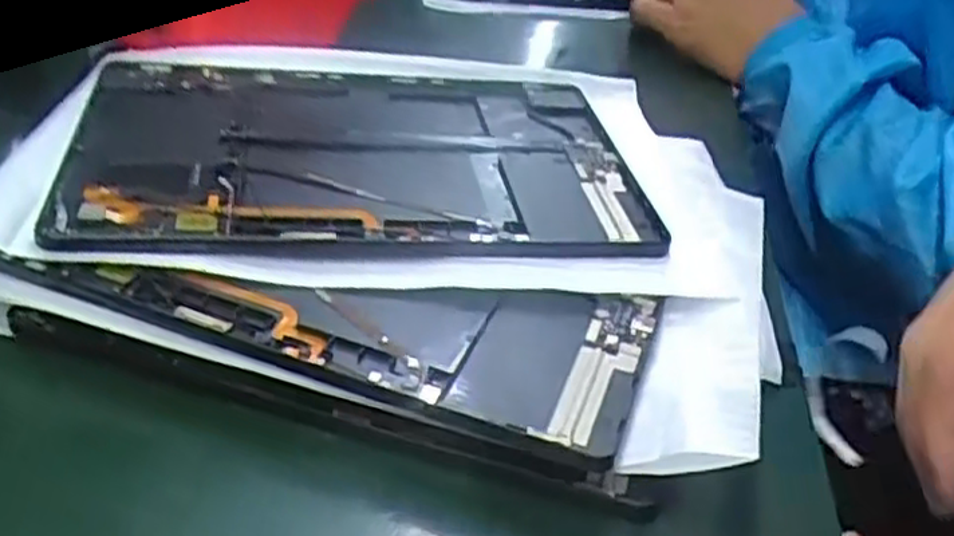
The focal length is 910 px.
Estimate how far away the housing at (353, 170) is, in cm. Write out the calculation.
Edges: (45, 208), (661, 227)
Actual span ≈ 26.5 cm
Apparent span = sqrt((661 - 45)^2 + (227 - 208)^2) = 616 px
Distance = focal length * actual span / apparent span = 910 * 26.5 / 616 = 39.1 cm
